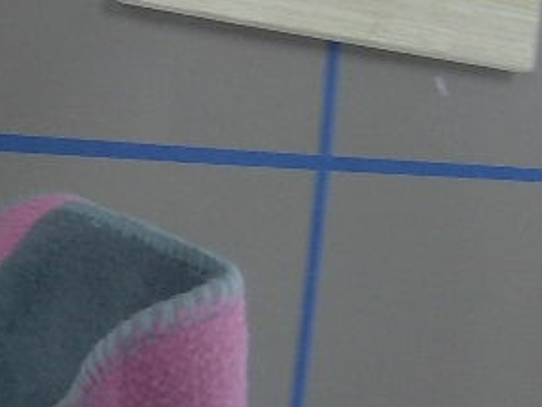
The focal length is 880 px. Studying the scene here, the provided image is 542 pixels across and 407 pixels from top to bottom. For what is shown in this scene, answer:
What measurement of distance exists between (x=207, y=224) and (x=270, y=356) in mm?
102

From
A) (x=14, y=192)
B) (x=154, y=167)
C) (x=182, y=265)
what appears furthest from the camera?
(x=154, y=167)

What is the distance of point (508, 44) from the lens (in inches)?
26.00

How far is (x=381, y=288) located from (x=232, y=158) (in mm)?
154

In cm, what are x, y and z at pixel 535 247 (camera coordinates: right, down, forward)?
(20.1, 3.2, 71.5)

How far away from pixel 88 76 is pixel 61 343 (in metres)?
0.327

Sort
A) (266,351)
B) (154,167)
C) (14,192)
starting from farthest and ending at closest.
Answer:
(266,351) > (154,167) > (14,192)

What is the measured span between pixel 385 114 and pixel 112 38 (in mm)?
210

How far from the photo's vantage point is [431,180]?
2.139ft

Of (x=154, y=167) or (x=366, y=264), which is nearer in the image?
(x=154, y=167)

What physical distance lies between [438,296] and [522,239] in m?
0.090

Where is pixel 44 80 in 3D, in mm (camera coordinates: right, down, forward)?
(-129, -70, 489)

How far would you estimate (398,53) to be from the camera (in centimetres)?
62.4

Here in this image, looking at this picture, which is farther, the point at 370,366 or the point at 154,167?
the point at 370,366

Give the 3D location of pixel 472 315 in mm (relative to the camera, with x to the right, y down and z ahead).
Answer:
(147, 81, 688)

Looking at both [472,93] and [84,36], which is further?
[472,93]

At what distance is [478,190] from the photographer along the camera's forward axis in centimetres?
67.8

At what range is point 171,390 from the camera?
161mm

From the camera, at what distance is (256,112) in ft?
1.863

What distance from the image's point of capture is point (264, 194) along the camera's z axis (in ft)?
1.895

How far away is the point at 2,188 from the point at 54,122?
48mm

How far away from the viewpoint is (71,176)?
505 millimetres

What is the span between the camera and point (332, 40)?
584 mm
